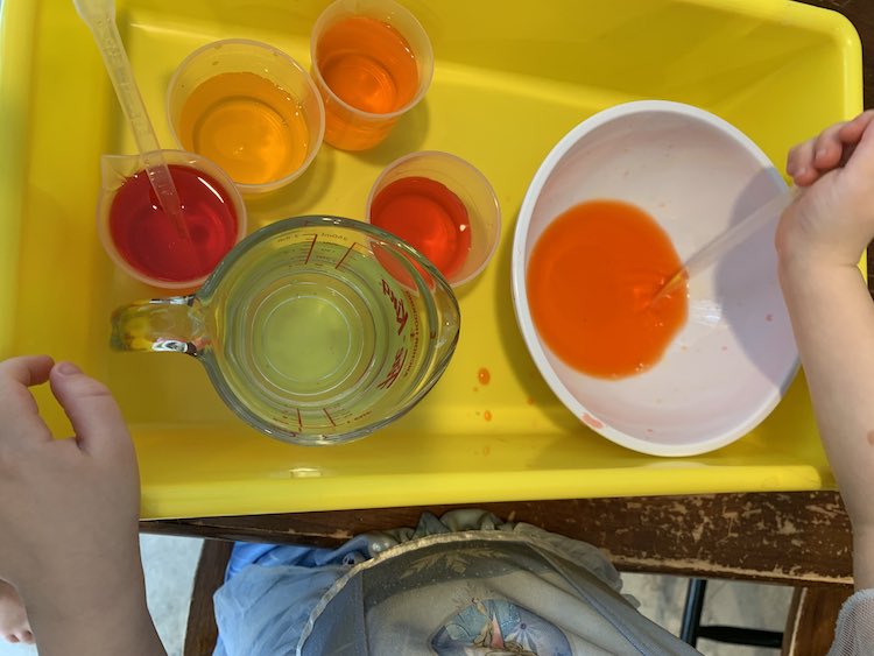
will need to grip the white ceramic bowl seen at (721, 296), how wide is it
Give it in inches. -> 7.5 inches
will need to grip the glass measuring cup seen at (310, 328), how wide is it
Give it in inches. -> 4.2 inches
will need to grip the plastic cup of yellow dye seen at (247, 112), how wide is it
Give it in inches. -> 3.2 inches
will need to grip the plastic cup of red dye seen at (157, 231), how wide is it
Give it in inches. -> 2.8 inches
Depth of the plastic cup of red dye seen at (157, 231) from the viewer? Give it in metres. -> 0.519 metres
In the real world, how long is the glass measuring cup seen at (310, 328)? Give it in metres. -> 0.164 metres
